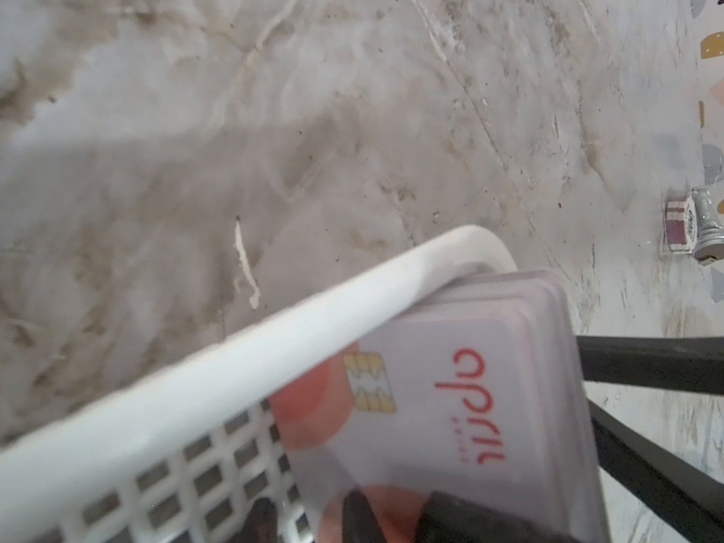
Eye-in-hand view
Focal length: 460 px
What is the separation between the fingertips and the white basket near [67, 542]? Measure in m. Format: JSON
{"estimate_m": 0.04}
